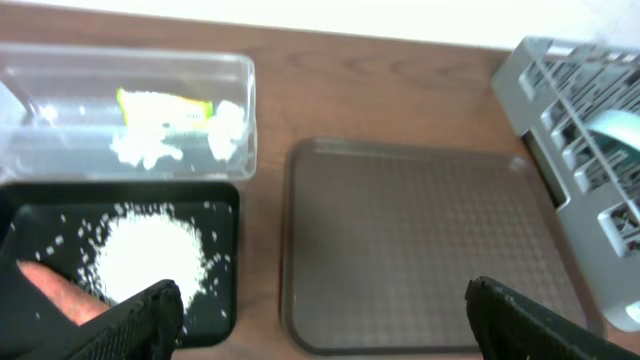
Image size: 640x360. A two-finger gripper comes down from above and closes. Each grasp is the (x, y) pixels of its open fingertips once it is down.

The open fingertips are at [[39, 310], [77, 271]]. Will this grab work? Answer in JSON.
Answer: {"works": true}

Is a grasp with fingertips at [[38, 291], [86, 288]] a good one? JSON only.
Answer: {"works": false, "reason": "too_narrow"}

